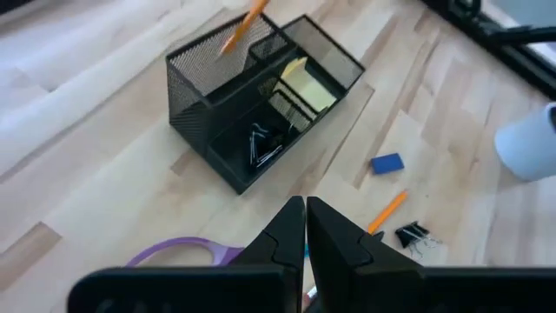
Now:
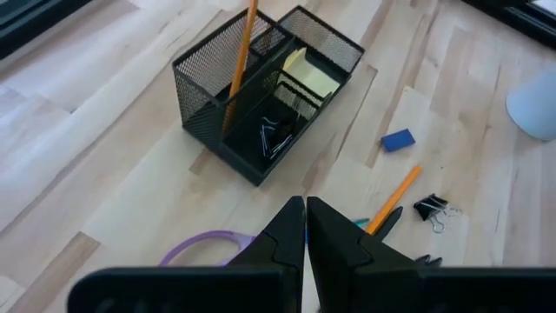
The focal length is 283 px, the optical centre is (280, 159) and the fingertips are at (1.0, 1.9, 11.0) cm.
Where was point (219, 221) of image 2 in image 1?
[194, 227]
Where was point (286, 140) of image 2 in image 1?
[275, 150]
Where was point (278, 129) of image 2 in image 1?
[268, 138]
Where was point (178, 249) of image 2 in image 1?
[145, 254]
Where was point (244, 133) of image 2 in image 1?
[233, 137]
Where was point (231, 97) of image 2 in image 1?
[223, 99]
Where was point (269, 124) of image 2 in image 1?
[260, 131]
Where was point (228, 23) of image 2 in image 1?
[231, 21]
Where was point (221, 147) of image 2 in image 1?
[207, 149]
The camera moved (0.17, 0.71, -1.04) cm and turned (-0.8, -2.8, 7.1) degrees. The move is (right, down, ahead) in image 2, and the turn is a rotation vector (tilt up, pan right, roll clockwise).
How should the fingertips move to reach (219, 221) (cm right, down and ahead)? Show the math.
Same point in image 1: (194, 227)
Lens distortion: small
With the camera's turn undone = (194, 227) rotated by (0.8, 2.8, -7.1) degrees = (218, 231)
Disparity in y = 231 - 221 = 10 px
Pixels from centre = 231 - 159 = 72 px
Depth = (focal length · move down - pixels from centre · move ahead) / disparity = (283 · 0.71 - 72 · (-1.04)) / 10 = (200.93 - (-74.88)) / 10 = 275.81 / 10 = 27.6 cm
Right of the camera = (x - centre x) · depth / focal length = (219 - 280) · 27.6 / 283 = -5.9 cm
Down from the camera = (y - centre y) · depth / focal length = (221 - 159) · 27.6 / 283 = 6.0 cm
Offset = (right, down, depth) - fingertips = (-5.9, 6.0, 27.6) - (1.0, 1.9, 11.0) = (-6.9, 4.1, 16.6) cm
Between the fingers? no
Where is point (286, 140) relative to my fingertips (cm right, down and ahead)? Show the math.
Same point in image 1: (275, 150)
Lens distortion: small
With the camera's turn undone = (275, 150) rotated by (0.8, 2.8, -7.1) degrees = (287, 146)
Disparity in y = 146 - 140 = 6 px, too small to triangulate
Depth by eye ≈ 30.7 cm
Right of the camera = (x - centre x) · depth / focal length = (286 - 280) · 30.7 / 283 = 0.7 cm
Down from the camera = (y - centre y) · depth / focal length = (140 - 159) · 30.7 / 283 = -2.1 cm
Offset = (right, down, depth) - fingertips = (0.7, -2.1, 30.7) - (1.0, 1.9, 11.0) = (-0.3, -4.0, 19.7) cm
Between the fingers? no
